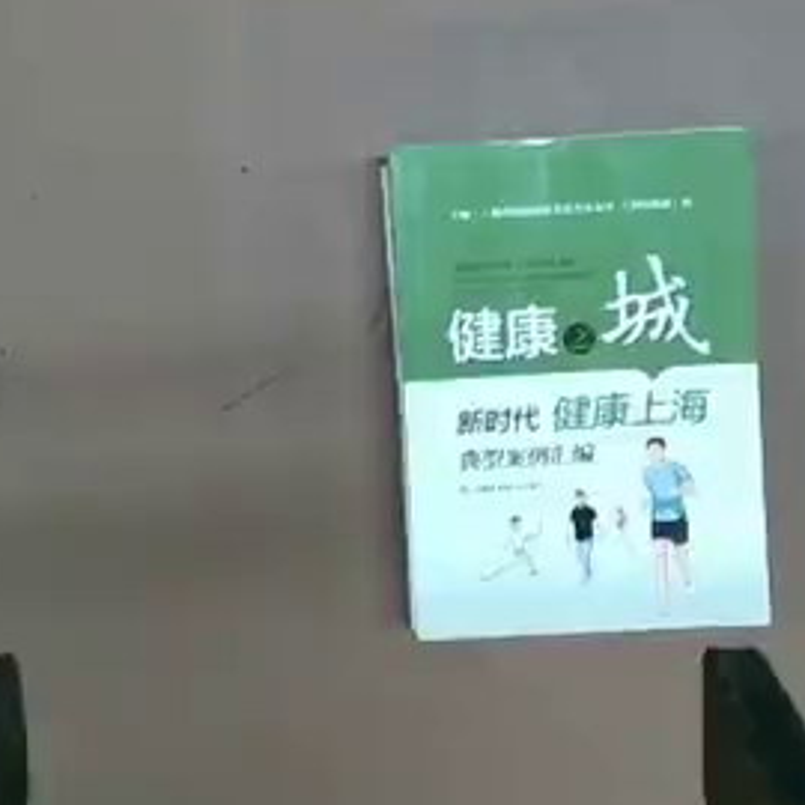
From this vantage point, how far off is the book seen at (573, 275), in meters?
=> Approximately 0.555 m.
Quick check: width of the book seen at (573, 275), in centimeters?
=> Approximately 17.3 cm.
